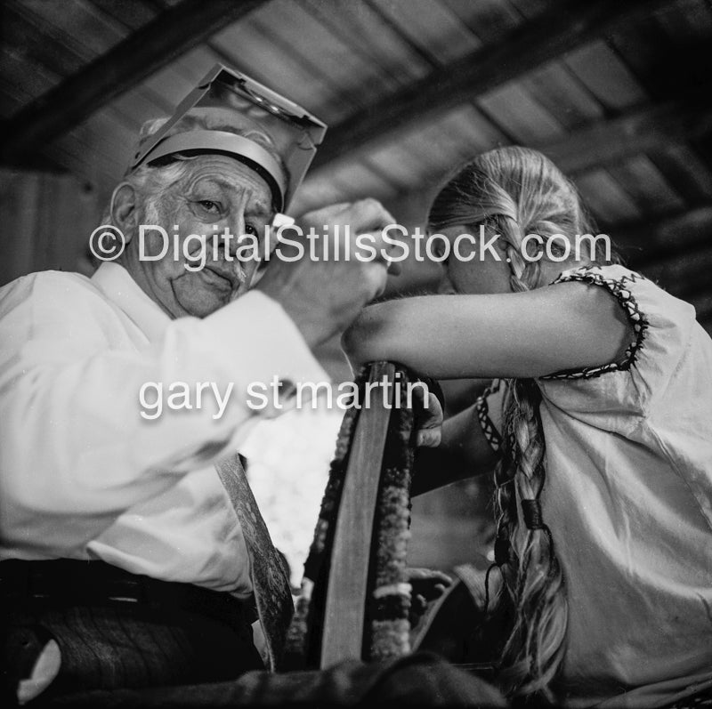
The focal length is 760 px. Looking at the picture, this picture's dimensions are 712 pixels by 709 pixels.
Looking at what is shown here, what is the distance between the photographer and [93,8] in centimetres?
118

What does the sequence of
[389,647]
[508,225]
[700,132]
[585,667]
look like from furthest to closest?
[700,132] → [508,225] → [585,667] → [389,647]

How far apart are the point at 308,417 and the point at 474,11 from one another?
0.72 metres

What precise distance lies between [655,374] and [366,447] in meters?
0.36

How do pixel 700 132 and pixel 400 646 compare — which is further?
pixel 700 132

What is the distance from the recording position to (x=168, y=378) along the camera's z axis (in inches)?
24.4

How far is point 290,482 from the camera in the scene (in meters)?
1.04

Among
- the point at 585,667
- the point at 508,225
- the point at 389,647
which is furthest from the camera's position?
the point at 508,225

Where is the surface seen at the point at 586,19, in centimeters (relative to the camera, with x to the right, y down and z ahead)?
(39, -56, 128)

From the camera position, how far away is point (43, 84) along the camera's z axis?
1208 millimetres

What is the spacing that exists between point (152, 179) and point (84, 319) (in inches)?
12.9

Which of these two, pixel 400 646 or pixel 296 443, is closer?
pixel 400 646

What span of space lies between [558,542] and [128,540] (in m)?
0.47

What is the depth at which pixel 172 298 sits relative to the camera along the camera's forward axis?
0.95 m

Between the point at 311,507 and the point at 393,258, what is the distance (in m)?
0.41

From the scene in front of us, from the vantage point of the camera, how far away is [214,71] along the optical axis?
1106mm

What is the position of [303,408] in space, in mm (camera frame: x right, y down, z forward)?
(-72, 74, 1035)

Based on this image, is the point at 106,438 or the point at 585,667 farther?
the point at 585,667

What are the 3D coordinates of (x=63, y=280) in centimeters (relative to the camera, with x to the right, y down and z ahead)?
(-31, -8, 81)

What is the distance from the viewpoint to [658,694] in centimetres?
77

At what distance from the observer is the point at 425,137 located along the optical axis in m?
1.46

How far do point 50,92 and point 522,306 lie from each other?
87 centimetres

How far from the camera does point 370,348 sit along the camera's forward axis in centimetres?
78
